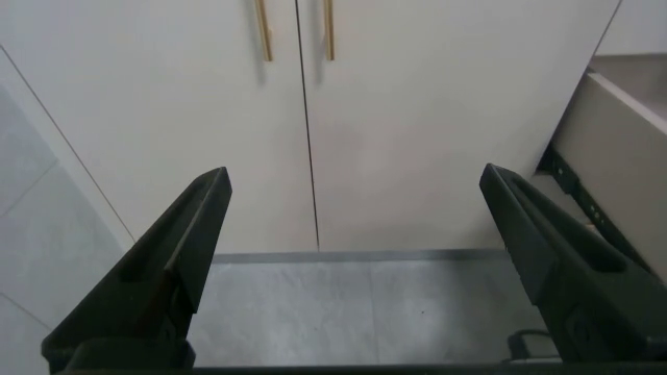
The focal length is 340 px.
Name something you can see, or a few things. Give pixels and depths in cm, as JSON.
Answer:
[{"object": "cabinet doors", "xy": [314, 115], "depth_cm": 54.4}]

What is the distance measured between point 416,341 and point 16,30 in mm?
885

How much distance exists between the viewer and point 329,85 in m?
0.509

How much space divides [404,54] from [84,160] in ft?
1.874

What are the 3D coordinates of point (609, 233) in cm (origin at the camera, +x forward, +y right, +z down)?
(49.0, 40.6, 6.3)

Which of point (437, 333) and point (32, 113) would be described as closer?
point (32, 113)

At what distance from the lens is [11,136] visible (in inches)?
20.13

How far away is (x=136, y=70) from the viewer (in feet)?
1.587

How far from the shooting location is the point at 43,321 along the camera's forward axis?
56.2 centimetres

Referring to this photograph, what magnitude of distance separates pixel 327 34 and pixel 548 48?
0.314 meters

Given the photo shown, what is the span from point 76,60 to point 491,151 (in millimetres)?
666

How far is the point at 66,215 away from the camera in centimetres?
61.5

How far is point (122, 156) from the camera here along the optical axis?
592 mm

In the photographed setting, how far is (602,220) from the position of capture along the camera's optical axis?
50.2 cm

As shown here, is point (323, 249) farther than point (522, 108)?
Yes

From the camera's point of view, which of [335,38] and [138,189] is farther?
[138,189]

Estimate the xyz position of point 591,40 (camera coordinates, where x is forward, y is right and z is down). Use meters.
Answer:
(0.466, 0.361, -0.211)

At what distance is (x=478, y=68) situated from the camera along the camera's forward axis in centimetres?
49.2
